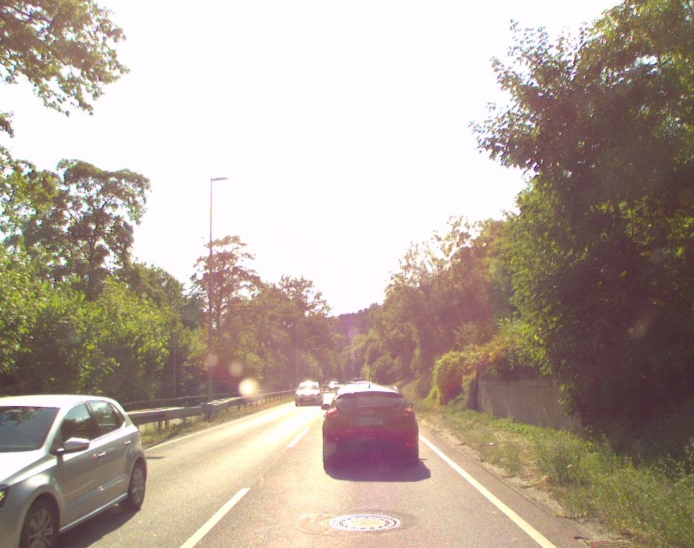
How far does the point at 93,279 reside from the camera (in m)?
36.4

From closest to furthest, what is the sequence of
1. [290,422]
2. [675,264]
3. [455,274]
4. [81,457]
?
[81,457], [675,264], [290,422], [455,274]

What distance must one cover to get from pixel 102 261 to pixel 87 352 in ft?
64.7

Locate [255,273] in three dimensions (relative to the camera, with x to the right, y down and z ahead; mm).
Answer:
(-7856, 150, 55364)

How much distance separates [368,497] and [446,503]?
1.04 metres

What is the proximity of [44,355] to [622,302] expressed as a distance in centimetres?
1517

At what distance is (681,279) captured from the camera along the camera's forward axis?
11.2 m

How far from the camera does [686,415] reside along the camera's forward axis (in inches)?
381

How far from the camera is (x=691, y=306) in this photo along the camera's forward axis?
10313 millimetres

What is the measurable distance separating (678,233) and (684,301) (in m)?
1.26

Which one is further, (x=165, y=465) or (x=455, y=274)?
(x=455, y=274)

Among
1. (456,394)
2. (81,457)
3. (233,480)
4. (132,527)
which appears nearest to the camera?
(132,527)

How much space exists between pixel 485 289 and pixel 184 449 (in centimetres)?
4297

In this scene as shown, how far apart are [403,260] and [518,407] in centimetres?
3297

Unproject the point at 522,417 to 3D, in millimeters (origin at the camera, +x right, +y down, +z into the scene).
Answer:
(5329, 4322, 18845)

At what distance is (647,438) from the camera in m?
9.63

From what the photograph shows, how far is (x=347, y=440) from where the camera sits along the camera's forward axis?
1073cm

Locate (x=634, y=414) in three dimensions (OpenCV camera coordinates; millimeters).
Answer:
(5176, 2498, 11150)

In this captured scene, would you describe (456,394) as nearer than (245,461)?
No

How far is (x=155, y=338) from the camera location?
30684 mm

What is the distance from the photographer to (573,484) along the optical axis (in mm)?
8191

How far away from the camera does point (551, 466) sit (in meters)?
8.91

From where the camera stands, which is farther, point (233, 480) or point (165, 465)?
point (233, 480)
